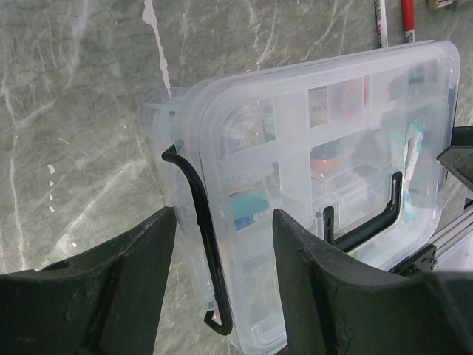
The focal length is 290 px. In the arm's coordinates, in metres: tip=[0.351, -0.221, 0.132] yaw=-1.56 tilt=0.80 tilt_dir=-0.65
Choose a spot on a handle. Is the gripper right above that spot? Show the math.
Handle: at (385, 220)
Going straight down, the gripper lands at: (238, 215)
Offset right in the image ≈ 0.118 m
Offset up in the image ≈ -0.025 m
Image right, in the arm's axes = (cos(yaw), sin(yaw)) = (cos(-1.56), sin(-1.56)) = (0.011, -1.000)
Image up, in the arm's axes = (-sin(yaw), cos(yaw)) = (1.000, 0.011)
Move = offset right × image right + offset up × image up = 0.118 × (0.011, -1.000) + (-0.025) × (1.000, 0.011) = (-0.024, -0.118) m
Target = tip + move = (0.351, -0.221) + (-0.024, -0.118) = (0.327, -0.339) m
Distance to move = √((-0.024)² + (-0.118)²) = 0.120 m
Lined up (within 0.02 m)? 0.120 ≥ 0.02, so no
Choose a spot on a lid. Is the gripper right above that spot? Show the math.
Lid: at (344, 134)
Going straight down, the gripper lands at: (238, 215)
Offset right in the image ≈ 0.064 m
Offset up in the image ≈ 0.038 m
Image right, in the arm's axes = (cos(yaw), sin(yaw)) = (cos(-1.56), sin(-1.56)) = (0.011, -1.000)
Image up, in the arm's axes = (-sin(yaw), cos(yaw)) = (1.000, 0.011)
Move = offset right × image right + offset up × image up = 0.064 × (0.011, -1.000) + 0.038 × (1.000, 0.011) = (0.039, -0.064) m
Target = tip + move = (0.351, -0.221) + (0.039, -0.064) = (0.390, -0.285) m
Distance to move = √(0.039² + (-0.064)²) = 0.075 m
Lined up (within 0.02 m)? 0.075 ≥ 0.02, so no
